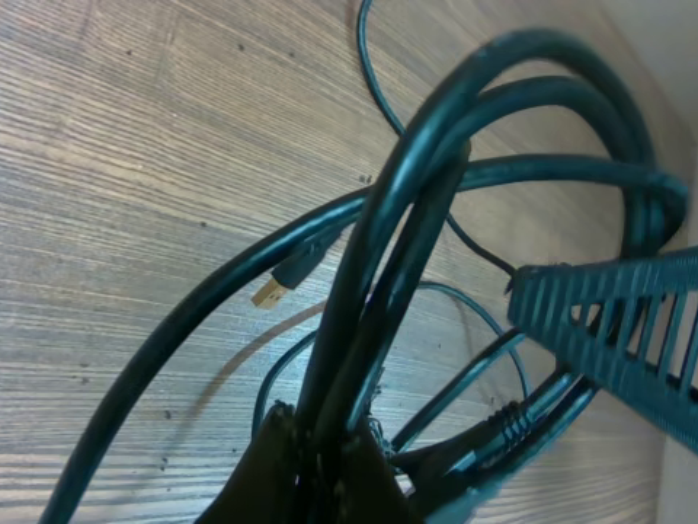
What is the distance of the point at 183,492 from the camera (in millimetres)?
246

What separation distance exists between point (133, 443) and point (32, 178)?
0.134 metres

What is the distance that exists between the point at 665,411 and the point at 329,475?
0.090m

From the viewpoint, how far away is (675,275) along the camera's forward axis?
120 millimetres

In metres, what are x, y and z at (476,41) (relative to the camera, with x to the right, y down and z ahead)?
(0.108, -0.189, 0.411)

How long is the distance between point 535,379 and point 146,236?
1.386 feet

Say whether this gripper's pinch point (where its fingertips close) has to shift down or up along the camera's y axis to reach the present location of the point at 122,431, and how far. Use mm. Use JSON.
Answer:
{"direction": "down", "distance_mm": 49}

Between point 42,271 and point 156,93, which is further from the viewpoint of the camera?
point 156,93

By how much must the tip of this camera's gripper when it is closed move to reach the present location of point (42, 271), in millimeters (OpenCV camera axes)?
(-127, -30, 103)

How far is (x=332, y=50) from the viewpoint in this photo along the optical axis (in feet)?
0.998

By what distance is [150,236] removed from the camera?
0.754ft

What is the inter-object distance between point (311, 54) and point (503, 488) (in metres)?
0.429

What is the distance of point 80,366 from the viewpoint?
0.210 m

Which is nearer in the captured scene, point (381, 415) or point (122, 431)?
point (122, 431)

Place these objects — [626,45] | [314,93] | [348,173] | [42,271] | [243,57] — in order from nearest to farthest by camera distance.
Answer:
[42,271] → [243,57] → [314,93] → [348,173] → [626,45]

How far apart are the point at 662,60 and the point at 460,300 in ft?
1.692

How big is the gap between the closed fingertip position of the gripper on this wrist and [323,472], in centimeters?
1.8

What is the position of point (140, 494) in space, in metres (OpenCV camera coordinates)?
(-0.106, 0.118, 0.230)

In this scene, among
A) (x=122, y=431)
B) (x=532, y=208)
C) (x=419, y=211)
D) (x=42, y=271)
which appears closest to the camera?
(x=419, y=211)

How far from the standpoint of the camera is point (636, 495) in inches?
28.59

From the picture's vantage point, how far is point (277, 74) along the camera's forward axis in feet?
0.907

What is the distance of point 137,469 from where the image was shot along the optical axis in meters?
0.229

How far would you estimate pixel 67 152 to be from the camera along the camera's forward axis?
0.203 meters

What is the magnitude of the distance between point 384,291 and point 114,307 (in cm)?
18.6

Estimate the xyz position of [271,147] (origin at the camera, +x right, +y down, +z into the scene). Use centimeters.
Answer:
(-4.6, -6.7, 27.6)

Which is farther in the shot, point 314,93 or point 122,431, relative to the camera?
point 314,93

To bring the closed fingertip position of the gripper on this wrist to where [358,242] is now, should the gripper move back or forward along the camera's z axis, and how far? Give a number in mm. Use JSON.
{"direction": "back", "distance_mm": 18}
